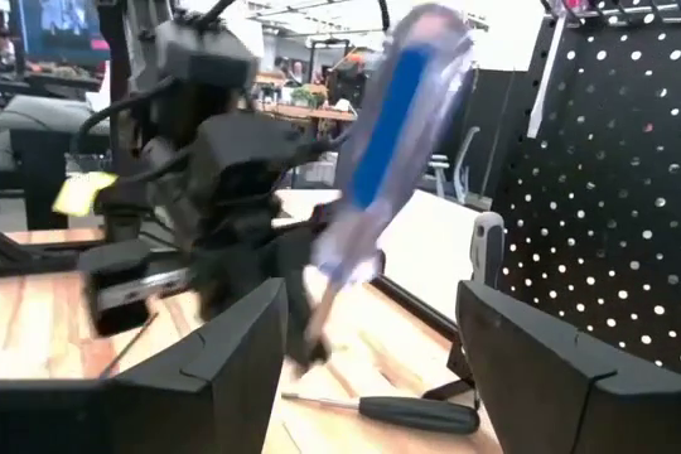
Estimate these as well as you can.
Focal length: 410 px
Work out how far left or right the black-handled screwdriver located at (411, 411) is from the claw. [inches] 2.4 in to the right, roughly.
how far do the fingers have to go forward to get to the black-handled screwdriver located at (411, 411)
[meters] About 0.217 m.
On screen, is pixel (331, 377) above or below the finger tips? In the picture, pixel (331, 377) is below the finger tips.
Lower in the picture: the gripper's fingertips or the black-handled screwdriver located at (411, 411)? The black-handled screwdriver located at (411, 411) is lower in the picture.
